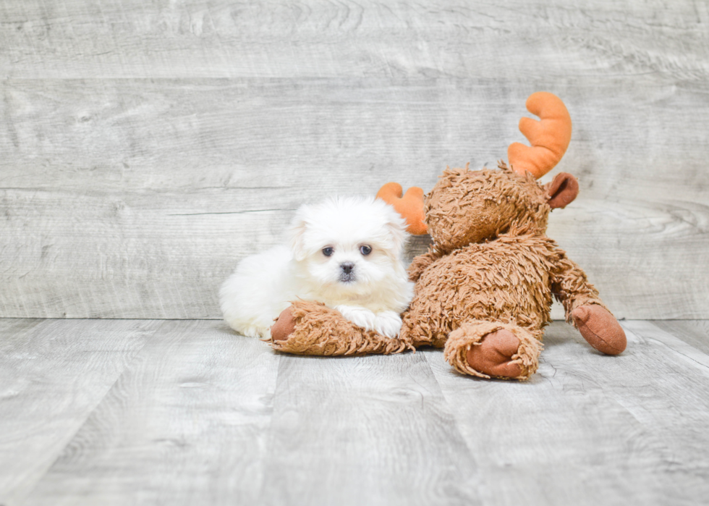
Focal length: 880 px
Prompt: How wide must the gripper open to fit around the brown plush moose toy @ (x=480, y=266)? [cm] Round it. Write numbers in words.
Response: twenty-five centimetres

Prompt: Determine whether the white puppy @ (x=326, y=269) is wider than 20 centimetres.
Response: no

Prompt: Kindly provide the distance between the white puppy @ (x=326, y=269) and the brown plush moose toy @ (x=480, y=266). [cm] Round it. Write numbers in words.
Response: seventeen centimetres

